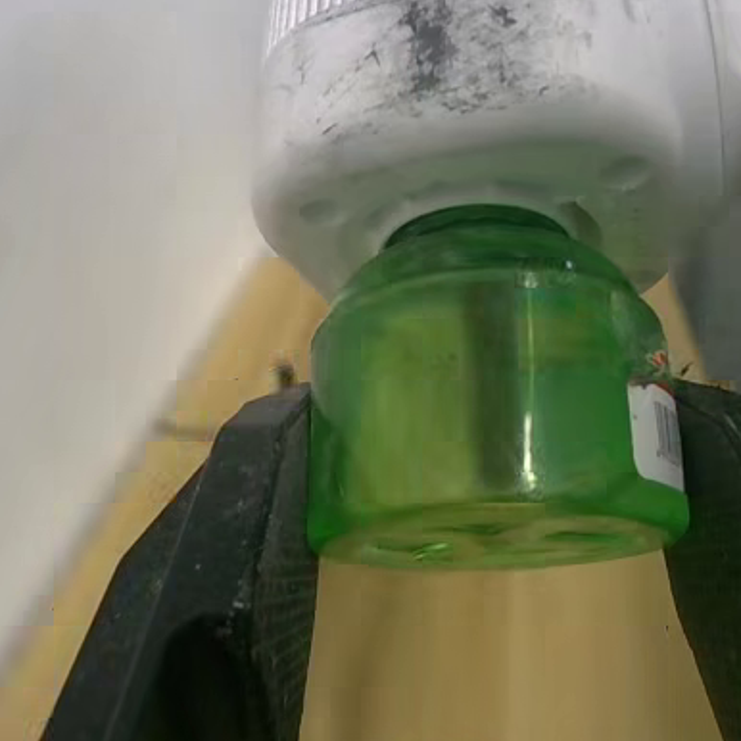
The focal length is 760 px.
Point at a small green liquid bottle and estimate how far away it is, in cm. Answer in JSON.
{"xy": [496, 425], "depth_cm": 6.8}
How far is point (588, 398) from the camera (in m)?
0.07
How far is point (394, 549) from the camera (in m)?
0.08
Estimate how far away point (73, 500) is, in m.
0.32
